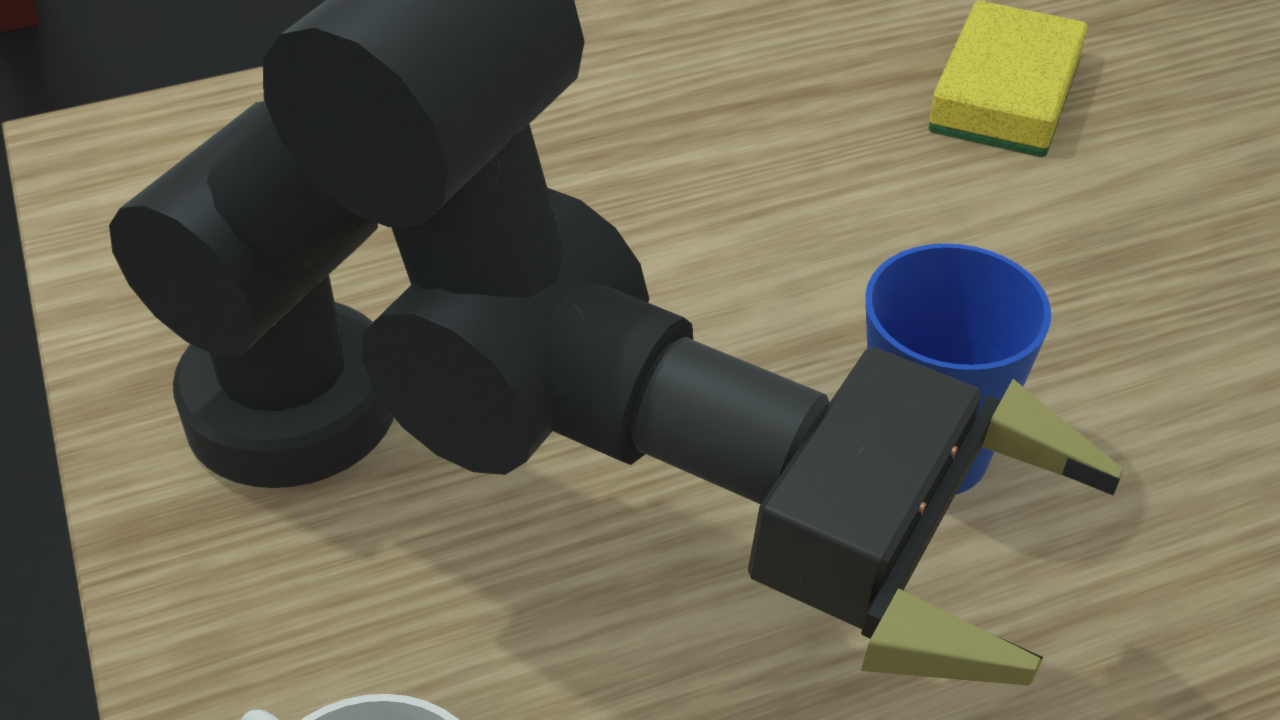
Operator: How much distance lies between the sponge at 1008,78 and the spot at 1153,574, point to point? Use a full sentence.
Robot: The sponge at 1008,78 and the spot at 1153,574 are 36 cm apart.
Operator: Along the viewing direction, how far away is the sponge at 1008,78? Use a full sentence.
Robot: The photo places the sponge at 1008,78 at a depth of 96 cm.
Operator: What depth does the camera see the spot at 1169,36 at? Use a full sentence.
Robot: The range from the camera to the spot at 1169,36 is 104 cm.
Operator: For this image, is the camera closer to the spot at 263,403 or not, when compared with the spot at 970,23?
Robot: yes
